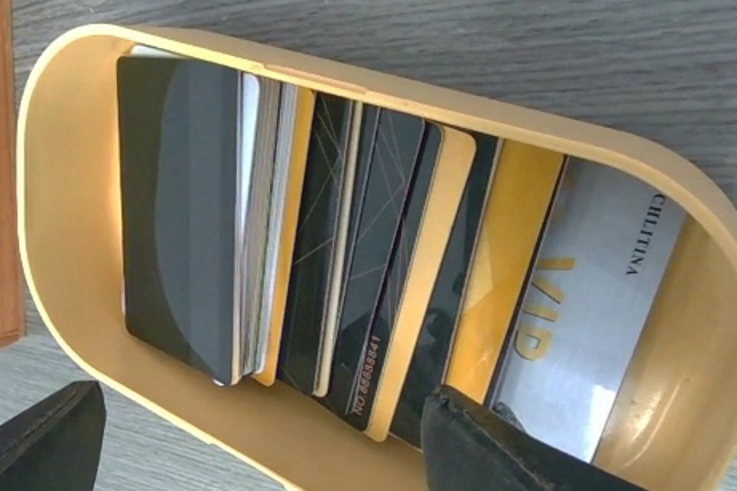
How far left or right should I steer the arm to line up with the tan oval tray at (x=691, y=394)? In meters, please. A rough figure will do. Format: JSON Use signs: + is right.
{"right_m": 0.09}

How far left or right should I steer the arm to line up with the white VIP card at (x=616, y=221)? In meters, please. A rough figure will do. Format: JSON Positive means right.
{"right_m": 0.08}

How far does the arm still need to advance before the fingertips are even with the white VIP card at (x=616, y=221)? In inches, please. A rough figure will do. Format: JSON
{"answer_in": 1}

